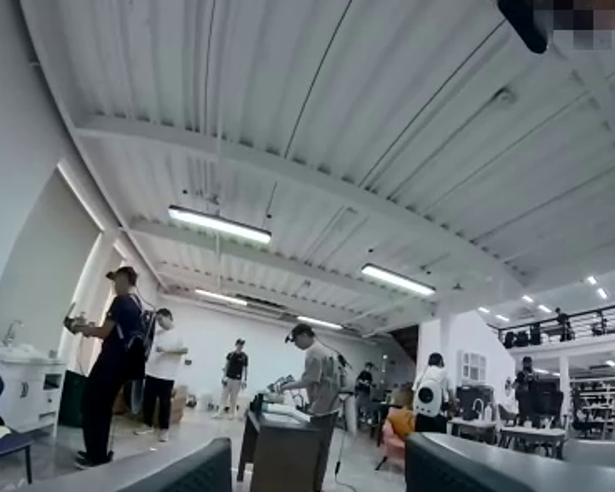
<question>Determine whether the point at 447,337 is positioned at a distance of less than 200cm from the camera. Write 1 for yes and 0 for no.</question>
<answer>0</answer>
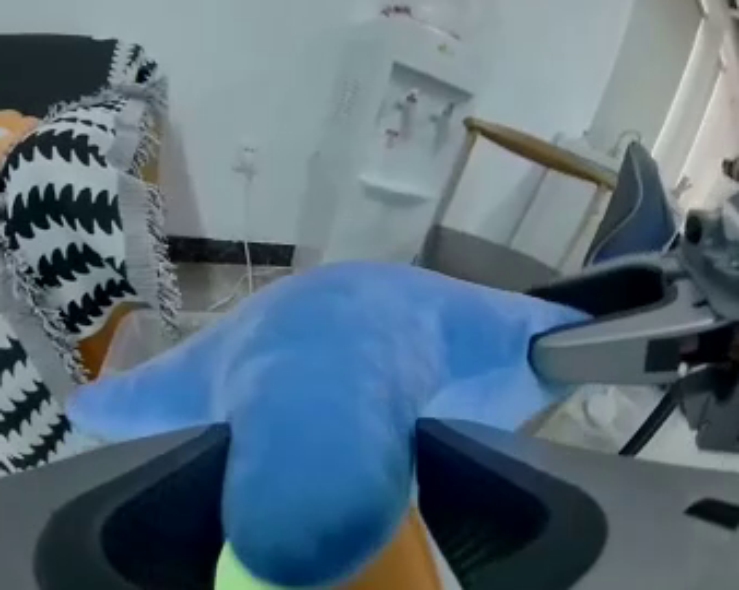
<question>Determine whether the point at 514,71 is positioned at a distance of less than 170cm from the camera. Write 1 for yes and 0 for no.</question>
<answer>1</answer>
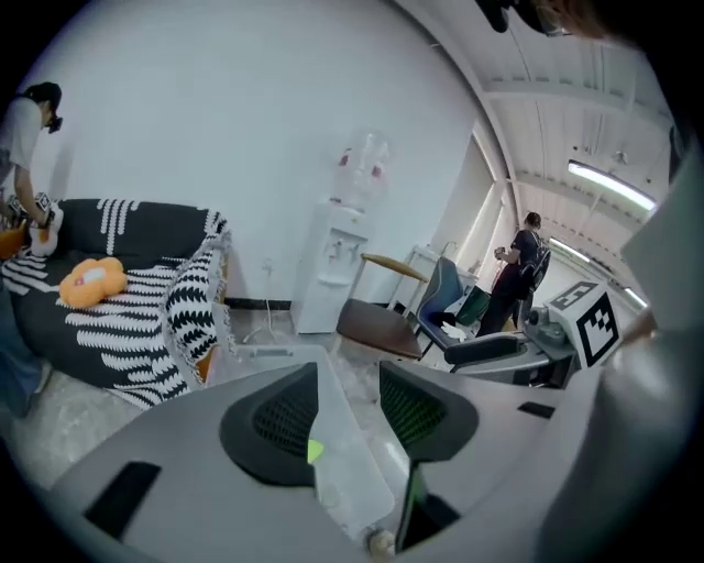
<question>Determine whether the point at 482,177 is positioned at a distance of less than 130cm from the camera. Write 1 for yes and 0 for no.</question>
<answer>0</answer>
